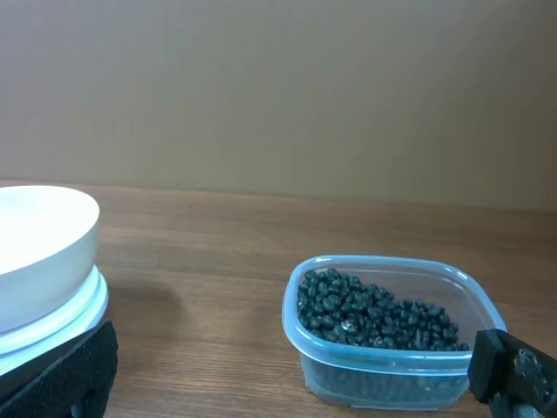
(1) Report the distance the white bowl at (14, 232) lies ahead of the fingertips along the gripper's heading. (Unit: cm)
Solution: 25.0 cm.
(2) Checking alignment with the white bowl at (14, 232): does the arm go left or right?
Solution: Left.
